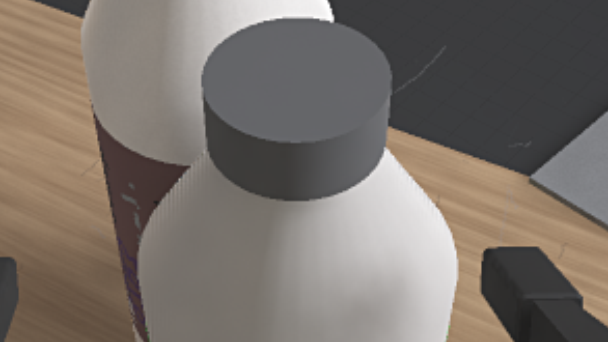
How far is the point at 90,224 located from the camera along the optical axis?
337 millimetres

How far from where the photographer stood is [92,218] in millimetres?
339

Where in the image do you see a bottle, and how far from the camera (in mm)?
(297, 301), 174 mm

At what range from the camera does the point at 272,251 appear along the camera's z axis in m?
0.172

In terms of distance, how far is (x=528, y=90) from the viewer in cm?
38.6

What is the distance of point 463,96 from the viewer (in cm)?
38.4

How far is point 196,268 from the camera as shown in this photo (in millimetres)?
179

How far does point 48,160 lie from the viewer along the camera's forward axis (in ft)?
1.173
